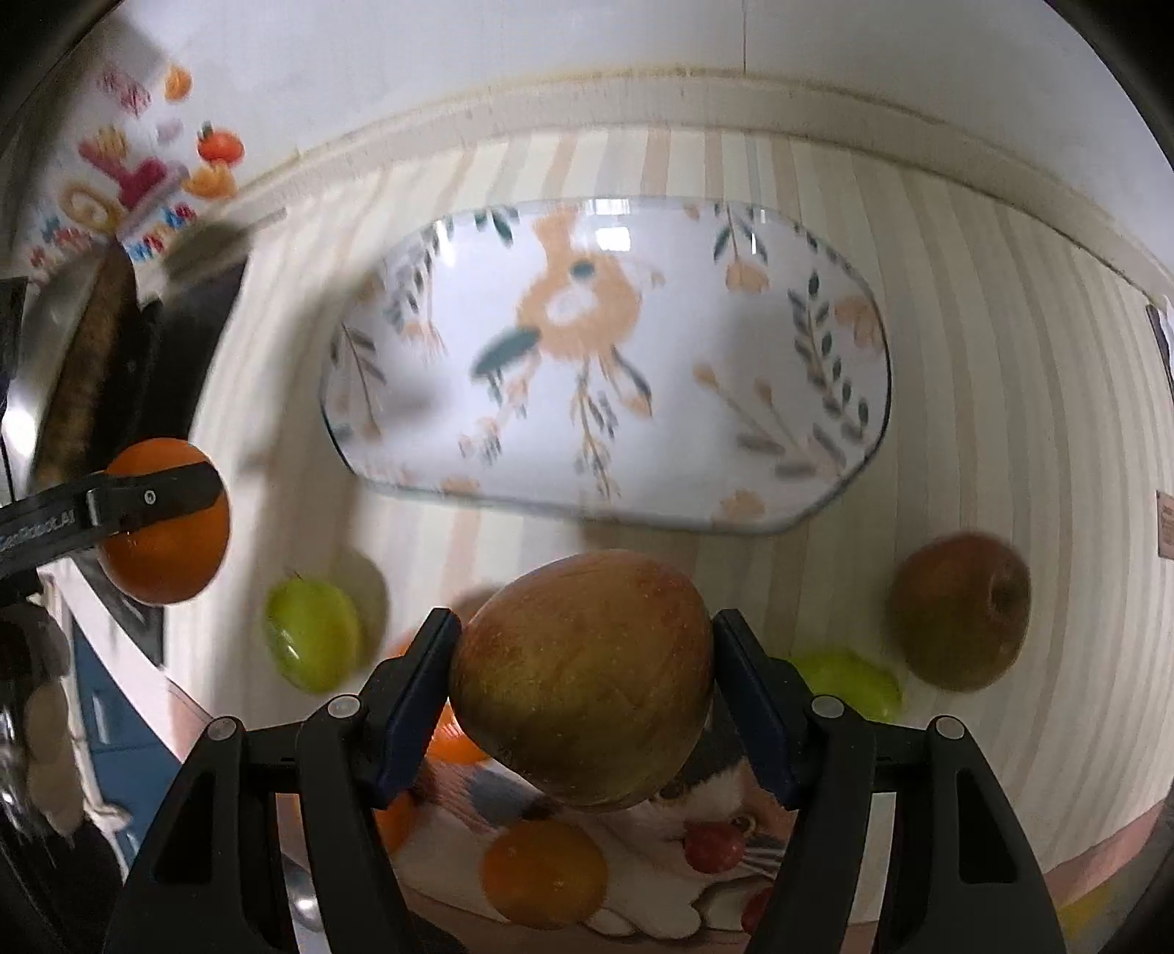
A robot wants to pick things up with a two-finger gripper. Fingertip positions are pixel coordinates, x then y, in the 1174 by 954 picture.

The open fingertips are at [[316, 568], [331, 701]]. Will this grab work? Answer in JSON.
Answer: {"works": true}

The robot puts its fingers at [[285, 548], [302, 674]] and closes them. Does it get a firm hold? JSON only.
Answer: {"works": false, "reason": "slips"}

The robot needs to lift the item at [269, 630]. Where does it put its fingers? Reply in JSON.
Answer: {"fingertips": [[318, 560], [343, 710]]}

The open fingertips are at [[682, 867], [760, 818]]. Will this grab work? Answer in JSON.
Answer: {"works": true}

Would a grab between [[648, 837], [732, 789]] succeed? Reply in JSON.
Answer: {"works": false, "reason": "slips"}

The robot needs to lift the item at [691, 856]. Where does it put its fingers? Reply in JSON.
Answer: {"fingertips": [[658, 847], [770, 829]]}

